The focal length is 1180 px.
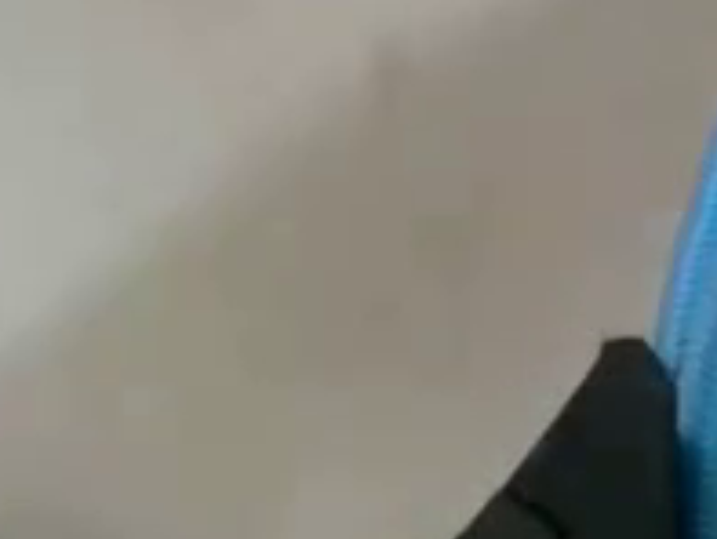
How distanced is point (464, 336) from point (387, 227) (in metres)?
0.02

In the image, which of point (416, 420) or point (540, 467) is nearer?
point (540, 467)

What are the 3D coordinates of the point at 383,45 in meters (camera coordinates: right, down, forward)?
(0.005, -0.037, 0.195)

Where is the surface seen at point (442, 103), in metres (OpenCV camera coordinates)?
(0.014, -0.028, 0.197)

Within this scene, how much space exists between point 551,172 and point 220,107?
0.06 metres

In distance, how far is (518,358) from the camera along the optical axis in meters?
0.20

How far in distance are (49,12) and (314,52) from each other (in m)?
0.04

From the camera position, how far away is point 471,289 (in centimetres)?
20.2

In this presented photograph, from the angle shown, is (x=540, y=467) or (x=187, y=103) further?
(x=187, y=103)

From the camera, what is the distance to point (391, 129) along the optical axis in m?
0.20

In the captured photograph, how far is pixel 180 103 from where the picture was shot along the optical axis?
194 mm

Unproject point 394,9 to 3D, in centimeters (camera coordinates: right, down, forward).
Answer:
(0.6, -4.3, 19.4)

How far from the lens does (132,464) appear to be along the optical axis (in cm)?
20.2

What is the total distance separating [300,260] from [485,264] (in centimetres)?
3.1

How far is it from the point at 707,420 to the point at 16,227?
0.444ft

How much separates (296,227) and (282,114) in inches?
0.73

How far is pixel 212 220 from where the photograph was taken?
0.646ft

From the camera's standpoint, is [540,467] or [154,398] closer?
[540,467]

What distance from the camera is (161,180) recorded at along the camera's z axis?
0.20 meters

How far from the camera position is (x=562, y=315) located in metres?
0.20

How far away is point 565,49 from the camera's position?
0.20 meters
